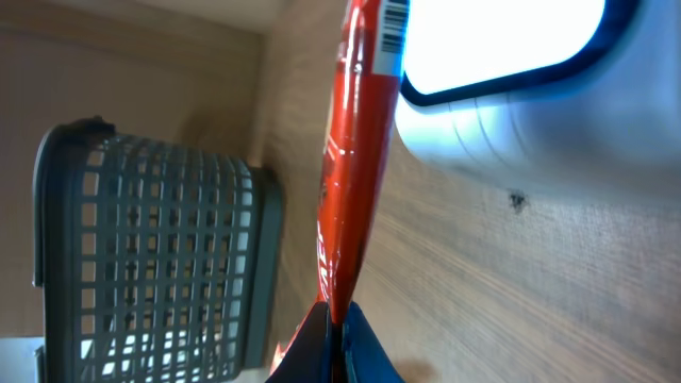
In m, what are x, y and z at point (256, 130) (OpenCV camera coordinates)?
(-0.174, -0.131, 0.750)

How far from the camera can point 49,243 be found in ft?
1.22

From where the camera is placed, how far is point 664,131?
61mm

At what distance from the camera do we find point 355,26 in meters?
0.06

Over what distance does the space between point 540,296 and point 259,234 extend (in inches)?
15.90

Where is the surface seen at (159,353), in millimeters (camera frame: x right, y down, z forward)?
(-244, 223, 468)

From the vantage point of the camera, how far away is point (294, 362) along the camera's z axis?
62 millimetres

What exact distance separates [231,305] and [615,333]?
18.69 inches

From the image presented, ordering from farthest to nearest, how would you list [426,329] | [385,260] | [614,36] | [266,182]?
[266,182], [385,260], [426,329], [614,36]

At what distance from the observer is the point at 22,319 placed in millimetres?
805

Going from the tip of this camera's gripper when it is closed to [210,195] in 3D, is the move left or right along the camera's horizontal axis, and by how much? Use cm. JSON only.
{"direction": "left", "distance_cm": 16.5}

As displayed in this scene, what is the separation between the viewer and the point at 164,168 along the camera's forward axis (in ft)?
1.42

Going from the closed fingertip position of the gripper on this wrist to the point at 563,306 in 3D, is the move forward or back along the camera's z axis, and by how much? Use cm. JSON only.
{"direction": "forward", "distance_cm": 3.3}

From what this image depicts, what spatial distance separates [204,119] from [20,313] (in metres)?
0.62

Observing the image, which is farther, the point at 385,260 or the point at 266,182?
the point at 266,182

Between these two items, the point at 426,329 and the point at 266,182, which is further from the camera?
the point at 266,182

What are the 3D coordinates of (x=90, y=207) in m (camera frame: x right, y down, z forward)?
(-0.281, 0.020, 0.390)

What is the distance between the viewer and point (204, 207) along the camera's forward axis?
44.8 cm

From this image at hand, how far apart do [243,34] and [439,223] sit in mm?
740

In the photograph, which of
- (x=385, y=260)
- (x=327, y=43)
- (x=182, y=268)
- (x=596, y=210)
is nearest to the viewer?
(x=596, y=210)

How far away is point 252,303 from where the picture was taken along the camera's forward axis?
516 mm

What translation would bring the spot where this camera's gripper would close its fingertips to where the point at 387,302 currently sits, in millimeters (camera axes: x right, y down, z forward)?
(34, 41, 139)

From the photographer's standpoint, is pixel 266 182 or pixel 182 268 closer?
pixel 182 268

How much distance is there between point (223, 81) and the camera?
0.79 meters

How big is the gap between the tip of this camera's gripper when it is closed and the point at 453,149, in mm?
60

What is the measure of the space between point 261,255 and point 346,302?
0.45 m

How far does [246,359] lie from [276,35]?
56.6 centimetres
